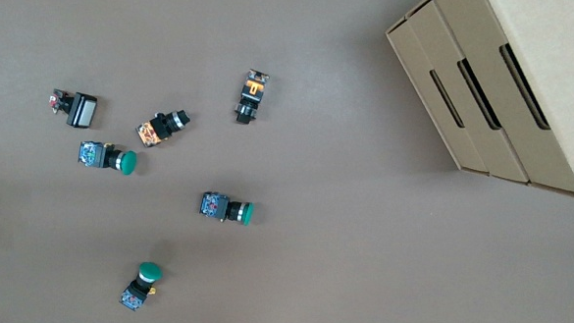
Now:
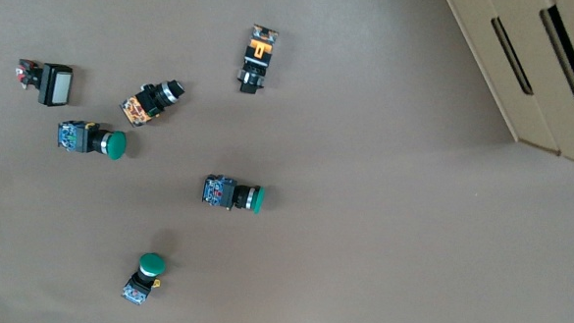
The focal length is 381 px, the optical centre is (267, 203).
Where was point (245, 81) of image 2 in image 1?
[241, 113]
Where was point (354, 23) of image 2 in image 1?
[328, 72]
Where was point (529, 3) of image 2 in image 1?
[450, 57]
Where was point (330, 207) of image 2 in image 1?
[309, 222]
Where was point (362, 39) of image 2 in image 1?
[335, 85]
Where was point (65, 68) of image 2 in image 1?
[91, 97]
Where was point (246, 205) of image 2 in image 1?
[238, 218]
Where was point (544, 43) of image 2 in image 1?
[463, 86]
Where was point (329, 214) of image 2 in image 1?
[308, 229]
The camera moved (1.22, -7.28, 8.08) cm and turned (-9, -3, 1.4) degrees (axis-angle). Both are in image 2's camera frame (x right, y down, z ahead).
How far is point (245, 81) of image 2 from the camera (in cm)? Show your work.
Match in image 1: (241, 113)
Lens distortion: small
Corrected for the turn = (241, 113) rotated by (9, 3, -1.4) degrees = (257, 48)
Shift in y = 48 − 81 = -33 px
Pixels from centre = 48 − 203 = -155 px
Depth = (focal length × move down − pixels from centre × move ahead) / shift = (381 × (-7.28) − (-155) × 8.08) / (-33) = (-2773.68 − (-1252.4)) / (-33) = -1521.28 / (-33) = 46.1 cm
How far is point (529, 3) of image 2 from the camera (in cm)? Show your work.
Match in image 1: (450, 57)
Lens distortion: small
Corrected for the turn = (450, 57) rotated by (9, 3, -1.4) degrees = (486, -28)
Shift in x = 486 − 529 = -43 px
Pixels from centre = 486 − 267 = 219 px
Depth = (focal length × move right − pixels from centre × move ahead) / shift = (381 × 1.22 − 219 × 8.08) / (-43) = (464.82 − 1769.52) / (-43) = -1304.7 / (-43) = 30.3 cm
